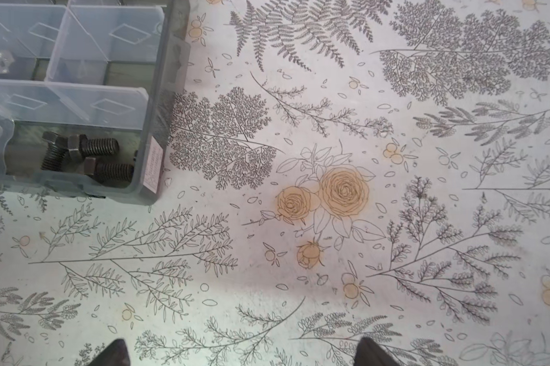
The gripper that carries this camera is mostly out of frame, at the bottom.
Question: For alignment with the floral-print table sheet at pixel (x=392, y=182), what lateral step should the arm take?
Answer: 123 mm right, more or less.

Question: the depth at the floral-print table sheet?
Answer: The floral-print table sheet sits about 213 mm away.

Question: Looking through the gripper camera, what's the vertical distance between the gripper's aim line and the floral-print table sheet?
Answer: The floral-print table sheet is 6 mm up.

